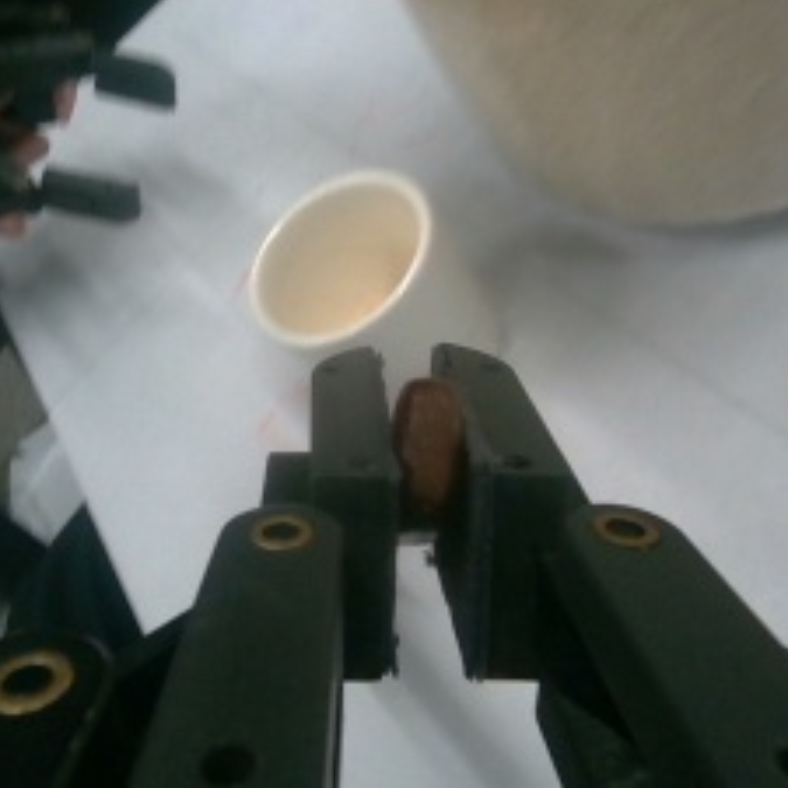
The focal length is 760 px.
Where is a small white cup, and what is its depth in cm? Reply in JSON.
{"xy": [362, 281], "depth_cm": 27.9}
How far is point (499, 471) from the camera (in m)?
0.08
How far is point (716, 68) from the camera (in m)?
0.17
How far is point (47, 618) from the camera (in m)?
0.43
